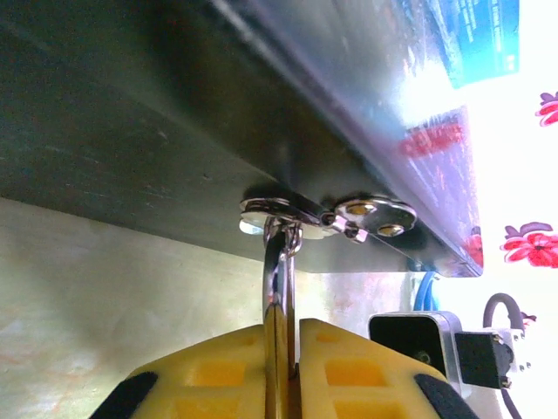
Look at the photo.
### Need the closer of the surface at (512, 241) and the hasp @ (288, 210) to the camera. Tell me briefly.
The hasp @ (288, 210), I think.

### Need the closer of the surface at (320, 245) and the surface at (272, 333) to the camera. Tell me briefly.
The surface at (272, 333), I think.

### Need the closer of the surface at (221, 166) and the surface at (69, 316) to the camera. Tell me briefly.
The surface at (221, 166), I think.

